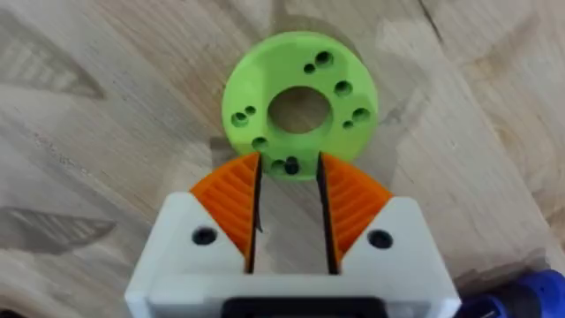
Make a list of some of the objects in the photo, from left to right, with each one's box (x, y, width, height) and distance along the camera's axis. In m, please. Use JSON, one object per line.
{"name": "black screw", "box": [192, 227, 25, 19], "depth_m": 0.098}
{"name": "green plastic ring", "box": [222, 32, 156, 148], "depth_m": 0.168}
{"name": "black screw", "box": [284, 156, 15, 19], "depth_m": 0.193}
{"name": "black screw", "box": [367, 230, 26, 19], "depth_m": 0.098}

